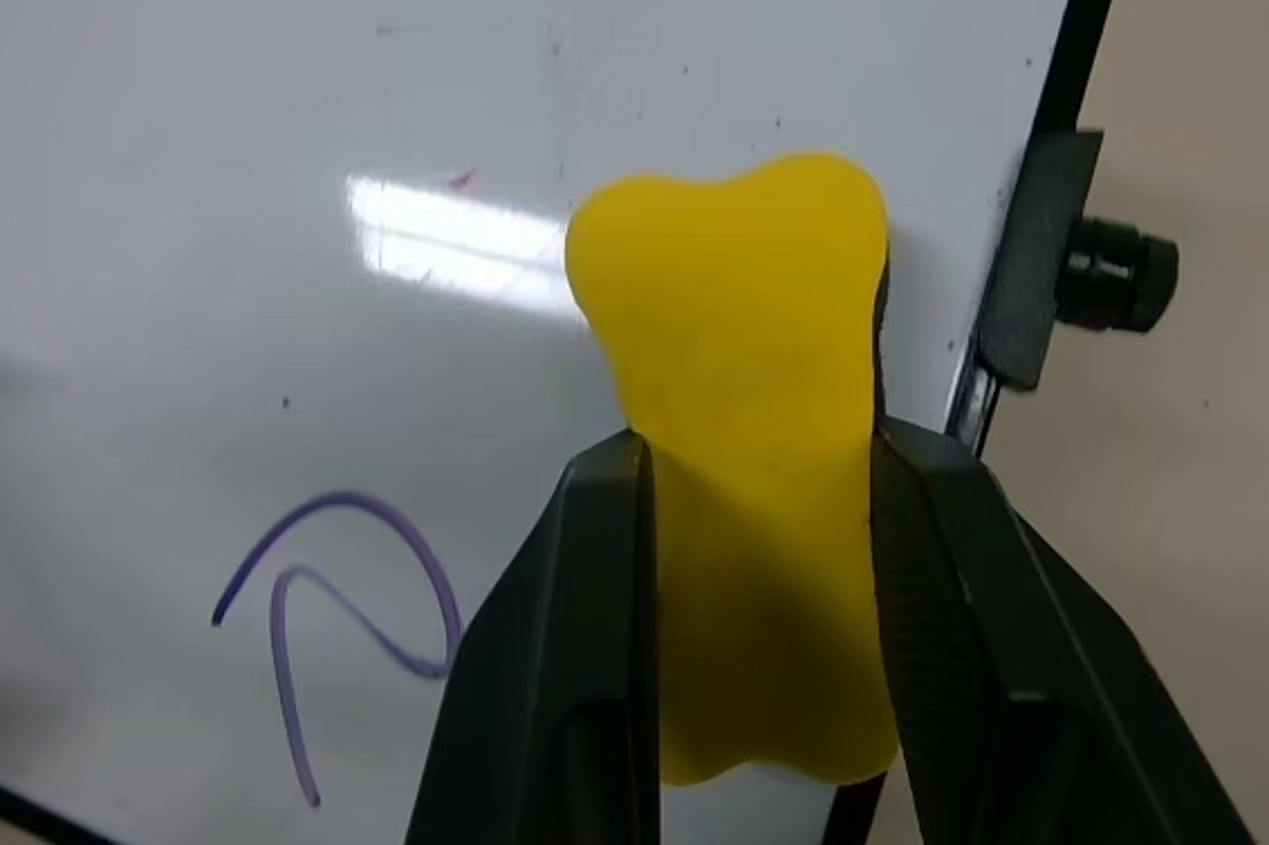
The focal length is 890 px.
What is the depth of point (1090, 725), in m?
0.061
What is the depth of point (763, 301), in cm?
9.7
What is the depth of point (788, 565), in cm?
9.5
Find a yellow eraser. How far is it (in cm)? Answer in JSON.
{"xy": [738, 355], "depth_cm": 9.6}
